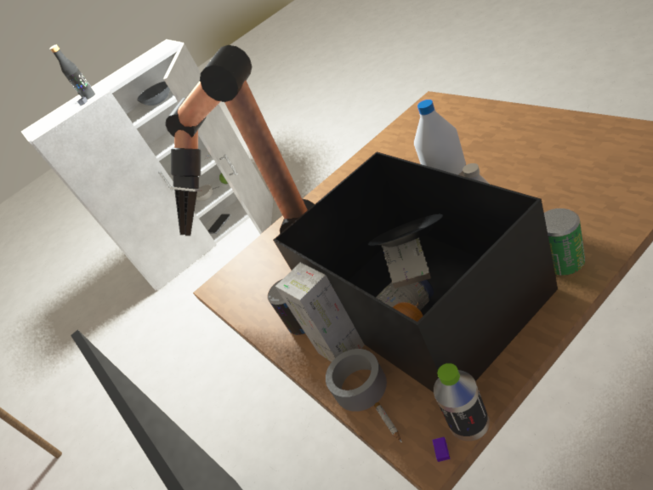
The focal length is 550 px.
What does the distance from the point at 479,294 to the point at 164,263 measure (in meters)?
2.111

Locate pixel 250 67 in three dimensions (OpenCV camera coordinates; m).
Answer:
(-0.141, -0.329, 1.027)

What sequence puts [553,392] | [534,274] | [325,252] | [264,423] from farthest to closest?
1. [264,423]
2. [553,392]
3. [325,252]
4. [534,274]

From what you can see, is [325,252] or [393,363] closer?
[393,363]

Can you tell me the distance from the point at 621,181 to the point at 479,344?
52.7cm

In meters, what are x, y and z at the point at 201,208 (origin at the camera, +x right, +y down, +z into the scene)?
(-0.624, -0.181, 2.768)

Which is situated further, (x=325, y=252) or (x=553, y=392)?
(x=553, y=392)

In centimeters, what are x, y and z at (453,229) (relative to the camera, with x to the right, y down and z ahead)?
(26.4, -3.3, 114.9)

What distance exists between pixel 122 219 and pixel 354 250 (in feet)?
5.339

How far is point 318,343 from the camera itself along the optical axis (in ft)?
3.506

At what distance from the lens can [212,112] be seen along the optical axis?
2.470 meters

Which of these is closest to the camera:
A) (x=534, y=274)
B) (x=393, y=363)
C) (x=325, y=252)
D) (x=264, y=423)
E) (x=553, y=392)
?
(x=534, y=274)

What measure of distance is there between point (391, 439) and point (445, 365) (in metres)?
0.194

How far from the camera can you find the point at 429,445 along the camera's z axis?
0.894 m

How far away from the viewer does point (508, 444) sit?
1.528 m

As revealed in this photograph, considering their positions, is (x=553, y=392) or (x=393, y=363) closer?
(x=393, y=363)

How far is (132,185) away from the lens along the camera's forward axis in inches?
97.90

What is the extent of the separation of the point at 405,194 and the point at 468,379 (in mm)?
491

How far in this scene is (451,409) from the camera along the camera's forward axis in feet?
2.693

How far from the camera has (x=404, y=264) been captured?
3.439ft

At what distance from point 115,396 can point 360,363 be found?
0.484 metres

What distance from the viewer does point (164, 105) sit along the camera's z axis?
8.067 ft

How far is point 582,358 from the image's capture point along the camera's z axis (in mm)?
1627
